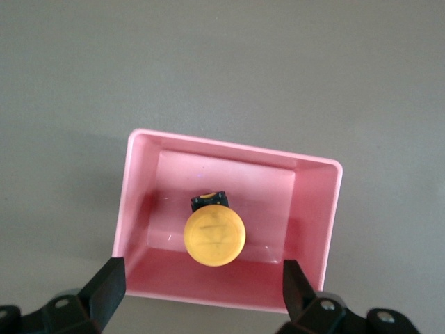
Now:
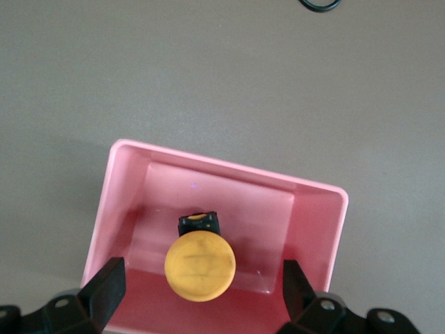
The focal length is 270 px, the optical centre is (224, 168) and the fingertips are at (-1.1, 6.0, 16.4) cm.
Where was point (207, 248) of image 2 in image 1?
[220, 219]
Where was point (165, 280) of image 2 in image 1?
[184, 250]
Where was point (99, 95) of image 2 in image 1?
[110, 91]
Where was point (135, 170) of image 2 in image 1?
[149, 157]
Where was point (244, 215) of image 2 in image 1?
[250, 193]
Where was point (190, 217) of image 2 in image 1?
[202, 196]
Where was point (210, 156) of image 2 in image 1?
[216, 139]
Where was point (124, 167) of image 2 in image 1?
[141, 154]
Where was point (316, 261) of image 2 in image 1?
[316, 230]
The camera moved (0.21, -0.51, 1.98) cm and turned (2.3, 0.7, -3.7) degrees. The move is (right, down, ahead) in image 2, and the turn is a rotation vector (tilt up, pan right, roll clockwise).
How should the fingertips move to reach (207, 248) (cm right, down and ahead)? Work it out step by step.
In image 1: (220, 219)
Lens distortion: small
With the camera's turn undone = (220, 219) rotated by (-2.3, -0.7, 3.7) degrees = (213, 230)
Shift in y = 230 − 248 = -18 px
Pixels from centre = 230 − 168 = 62 px
Depth = (focal length × move down − pixels from centre × move ahead) / shift = (270 × (-0.51) − 62 × 1.98) / (-18) = (-137.7 − 122.76) / (-18) = -260.46 / (-18) = 14.5 cm
Right of the camera = (x − centre x) × depth / focal length = (207 − 224) × 14.5 / 270 = -0.9 cm
Down from the camera = (y − centre y) × depth / focal length = (248 − 168) × 14.5 / 270 = 4.3 cm
Offset = (right, down, depth) − fingertips = (-0.9, 4.3, 14.5) − (-1.1, 6.0, 16.4) = (0.2, -1.7, -1.9) cm
Is that point where the fingertips would close? no
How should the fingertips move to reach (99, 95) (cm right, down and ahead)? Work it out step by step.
In image 1: (110, 91)
Lens distortion: small
With the camera's turn undone = (110, 91) rotated by (-2.3, -0.7, 3.7) degrees = (112, 95)
Shift in x = 112 − 99 = 13 px
Pixels from centre = 112 − 224 = -112 px
Depth = (focal length × move right − pixels from centre × move ahead) / shift = (270 × 0.21 − (-112) × 1.98) / 13 = (56.7 − (-221.76)) / 13 = 278.46 / 13 = 21.4 cm
Right of the camera = (x − centre x) × depth / focal length = (99 − 224) × 21.4 / 270 = -9.9 cm
Down from the camera = (y − centre y) × depth / focal length = (95 − 168) × 21.4 / 270 = -5.8 cm
Offset = (right, down, depth) − fingertips = (-9.9, -5.8, 21.4) − (-1.1, 6.0, 16.4) = (-8.8, -11.8, 5.0) cm
Is that point where the fingertips would close? no
